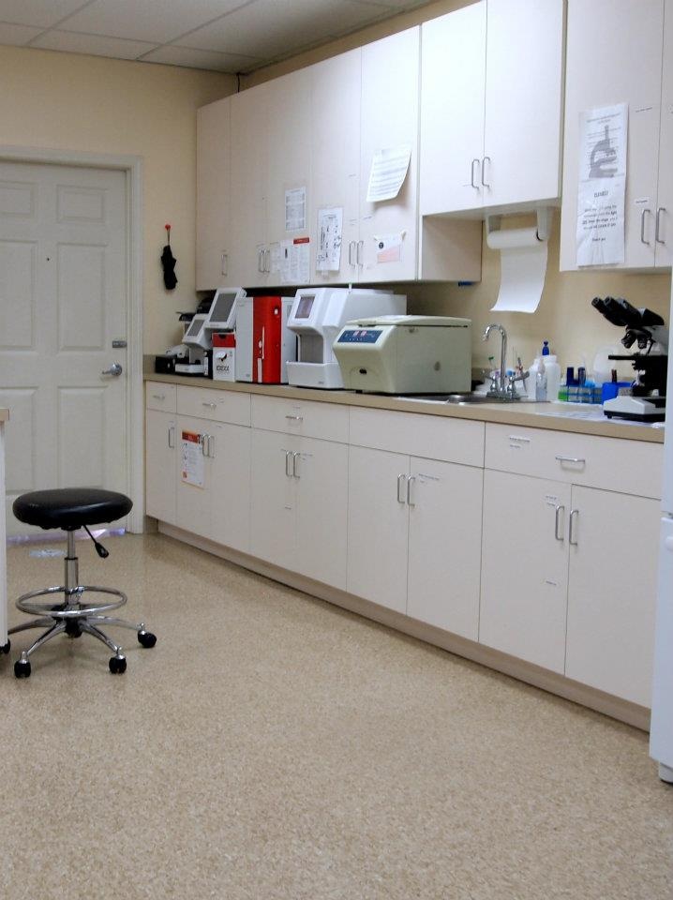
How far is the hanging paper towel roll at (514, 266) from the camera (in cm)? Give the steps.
Edges: (518, 229), (518, 313)
Physical span ≈ 33.2 cm
Span in pixels = 313 − 229 = 84 px
Focal length ≈ 1030 px
Distance from the camera = focal length × physical span ÷ span in pixels = 1030 × 33.2 ÷ 84 = 407.1 cm
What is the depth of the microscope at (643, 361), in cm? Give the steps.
Edges: (624, 299), (637, 421)
Physical span ≈ 37.8 cm
Span in pixels = √((637 − 624)² + (421 − 299)²) = 123 px
Distance from the camera = focal length × physical span ÷ span in pixels = 1030 × 37.8 ÷ 123 = 316.5 cm
